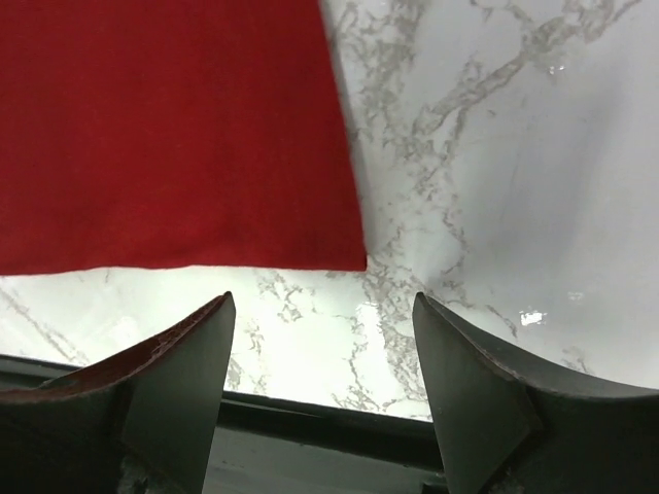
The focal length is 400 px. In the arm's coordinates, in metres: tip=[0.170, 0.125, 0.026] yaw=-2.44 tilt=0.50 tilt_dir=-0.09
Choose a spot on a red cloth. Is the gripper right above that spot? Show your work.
Red cloth: pixel (172, 133)
Going straight down, the gripper lands at: (338, 277)
Error right in the image ≈ -0.067 m
Error up in the image ≈ 0.054 m
Image right, in the arm's axes = (cos(yaw), sin(yaw)) = (cos(-2.44), sin(-2.44)) = (-0.764, -0.645)
Image up, in the arm's axes = (-sin(yaw), cos(yaw)) = (0.645, -0.764)
Move = error right × image right + error up × image up = -0.067 × (-0.764, -0.645) + 0.054 × (0.645, -0.764) = (0.086, 0.002) m
Goal = tip + move = (0.170, 0.125) + (0.086, 0.002) = (0.256, 0.127) m
Distance to move = √(0.086² + 0.002²) = 0.086 m
Lined up (within 0.02 m)? 0.086 ≥ 0.02, so no
